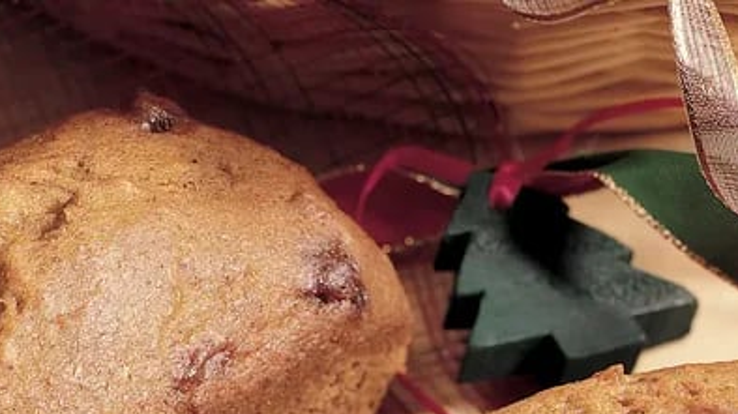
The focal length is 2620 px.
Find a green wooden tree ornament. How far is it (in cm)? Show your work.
Location: (549, 291)
Endpoints: (439, 248), (678, 338)
Span in the image = sqrt((678 - 439)**2 + (338 - 248)**2) = 255 px
Real span ~ 4.8 cm
Depth = focal length * real span / span in the image = 2620 * 4.8 / 255 = 49.3 cm
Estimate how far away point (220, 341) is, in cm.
44.9
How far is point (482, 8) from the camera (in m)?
0.498
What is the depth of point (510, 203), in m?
0.498
